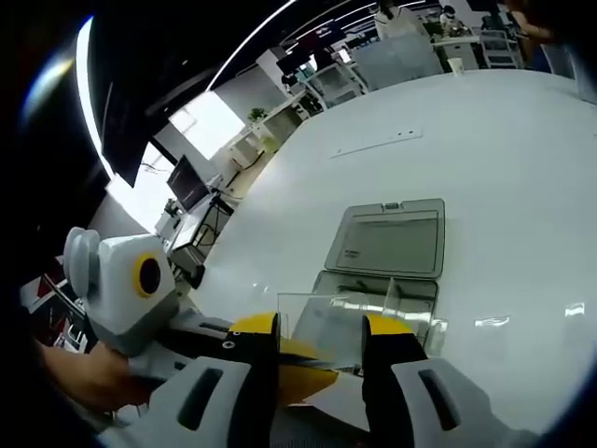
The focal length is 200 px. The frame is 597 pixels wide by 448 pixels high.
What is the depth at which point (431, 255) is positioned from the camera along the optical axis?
0.691ft

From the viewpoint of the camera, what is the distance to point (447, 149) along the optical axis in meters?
0.320

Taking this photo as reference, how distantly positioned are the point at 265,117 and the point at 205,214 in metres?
3.736

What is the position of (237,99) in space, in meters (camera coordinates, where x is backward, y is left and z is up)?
(-4.168, 2.079, 3.449)

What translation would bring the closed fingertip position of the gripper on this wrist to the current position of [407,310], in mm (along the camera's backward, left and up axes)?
(-84, -105, -48)

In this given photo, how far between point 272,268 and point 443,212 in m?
0.347

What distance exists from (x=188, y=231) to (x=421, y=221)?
88.0cm

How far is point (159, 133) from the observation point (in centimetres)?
296.8

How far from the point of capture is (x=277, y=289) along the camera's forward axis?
37.0 cm

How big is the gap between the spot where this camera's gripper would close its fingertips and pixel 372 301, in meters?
0.145

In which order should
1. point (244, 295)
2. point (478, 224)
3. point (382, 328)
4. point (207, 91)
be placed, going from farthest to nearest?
1. point (207, 91)
2. point (244, 295)
3. point (478, 224)
4. point (382, 328)

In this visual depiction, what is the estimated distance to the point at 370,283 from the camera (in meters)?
0.240

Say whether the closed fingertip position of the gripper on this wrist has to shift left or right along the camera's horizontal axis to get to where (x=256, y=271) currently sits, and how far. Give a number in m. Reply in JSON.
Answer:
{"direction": "left", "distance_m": 0.149}

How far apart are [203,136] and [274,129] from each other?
1906mm

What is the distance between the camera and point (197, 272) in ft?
2.039

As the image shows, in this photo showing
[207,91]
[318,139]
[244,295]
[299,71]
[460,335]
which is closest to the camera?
[460,335]

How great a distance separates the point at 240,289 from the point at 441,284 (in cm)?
42.6

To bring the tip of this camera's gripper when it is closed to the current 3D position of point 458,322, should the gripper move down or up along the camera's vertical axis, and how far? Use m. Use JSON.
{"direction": "down", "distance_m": 0.053}

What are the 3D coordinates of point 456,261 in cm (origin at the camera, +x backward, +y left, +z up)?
(-20.5, -18.5, -4.5)

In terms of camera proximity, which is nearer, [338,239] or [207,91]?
[338,239]

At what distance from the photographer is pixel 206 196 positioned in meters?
0.794

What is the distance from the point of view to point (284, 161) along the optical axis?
0.832 meters

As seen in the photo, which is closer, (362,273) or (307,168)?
(362,273)

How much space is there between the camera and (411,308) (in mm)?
209

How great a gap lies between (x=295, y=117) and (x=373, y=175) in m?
4.007

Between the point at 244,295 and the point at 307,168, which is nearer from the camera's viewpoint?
the point at 244,295

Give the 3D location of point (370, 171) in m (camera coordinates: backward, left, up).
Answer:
(-0.427, -0.129, 0.130)
